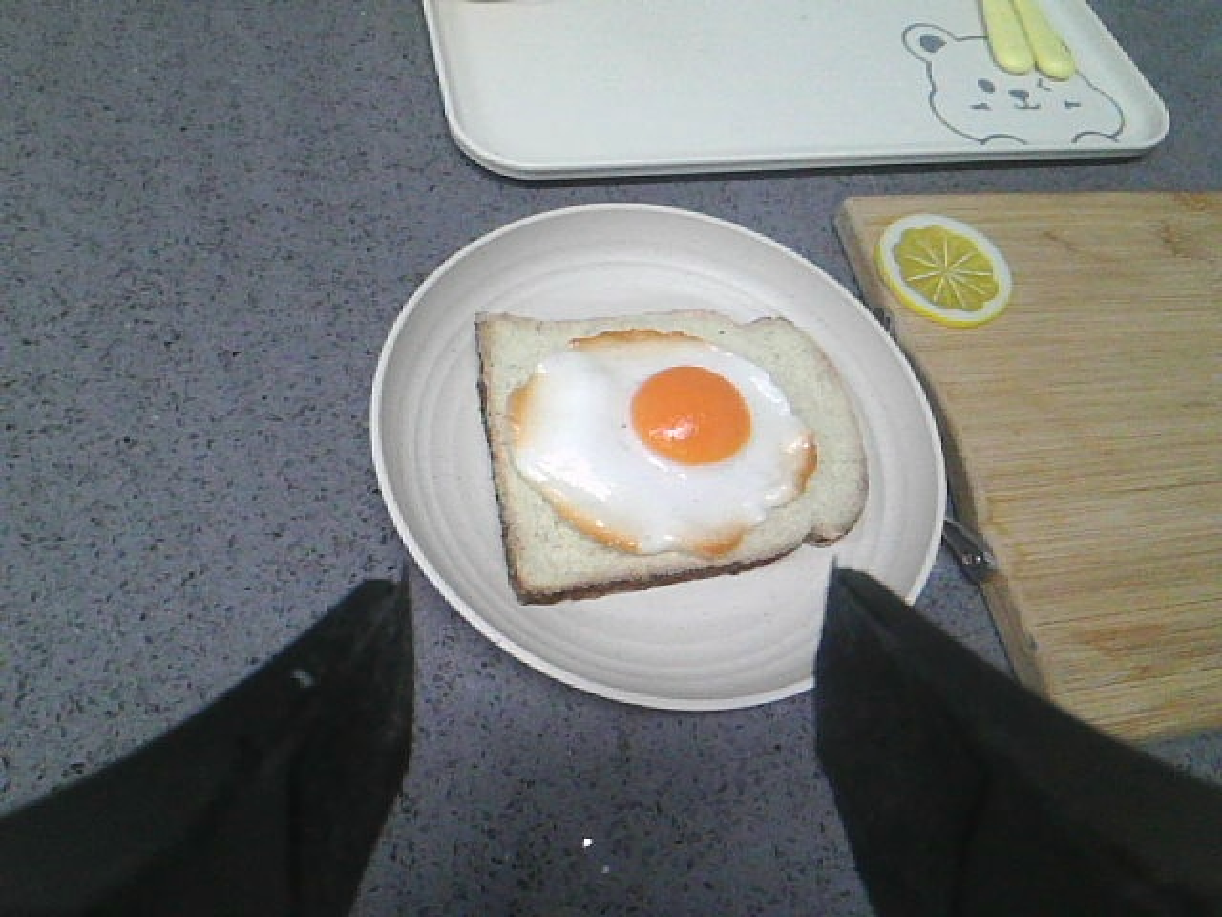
the sandwich measured width (inches) = 5.3
